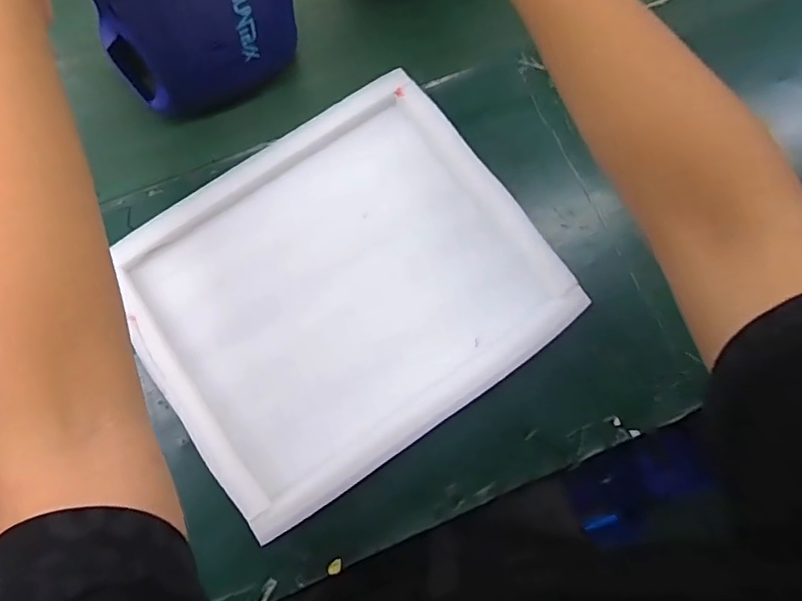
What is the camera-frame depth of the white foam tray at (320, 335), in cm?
50.5
